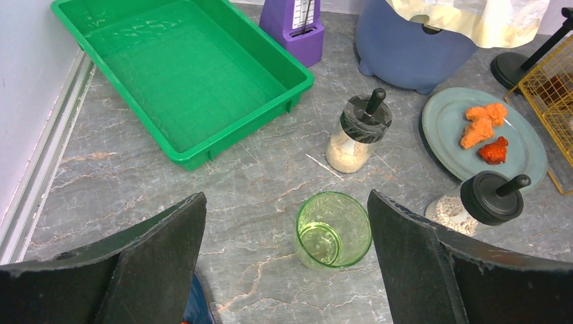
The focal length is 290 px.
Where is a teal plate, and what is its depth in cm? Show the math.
Position in the image: (444, 123)
Edge pixels: (422, 125), (544, 151)
Apparent size = √((544 - 422)² + (151 - 125)²) = 125 px
True size ≈ 22.2 cm
Depth = focal length × true size / apparent size = 290 × 22.2 / 125 = 51.5 cm
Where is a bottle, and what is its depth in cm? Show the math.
Position in the image: (482, 204)
Edge pixels: (469, 179), (490, 228)
Apparent size = √((490 - 469)² + (228 - 179)²) = 53 px
True size ≈ 6.2 cm
Depth = focal length × true size / apparent size = 290 × 6.2 / 53 = 33.9 cm
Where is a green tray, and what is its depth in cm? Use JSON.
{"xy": [203, 75], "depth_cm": 49.8}
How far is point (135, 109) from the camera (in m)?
0.38
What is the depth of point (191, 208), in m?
0.12
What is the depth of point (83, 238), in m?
0.35
